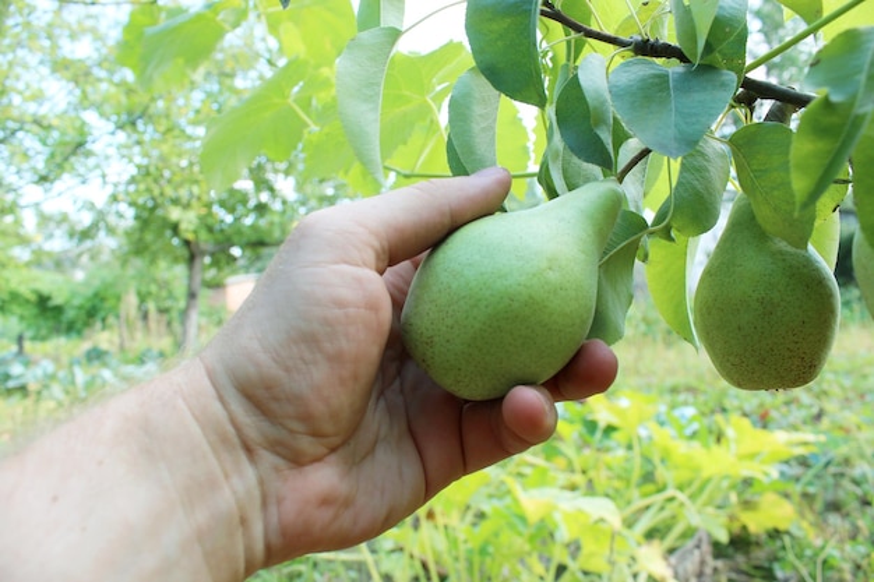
What size is the green pear seen at (510, 295) along its longest edge, in inches?
3.8 in
Width across the green pear seen at (510, 295), please. I need it in inches.
2.4 in
Can you estimate how far the green leaf seen at (365, 92) is from the green pear seen at (510, 295), in inches?
4.1 in
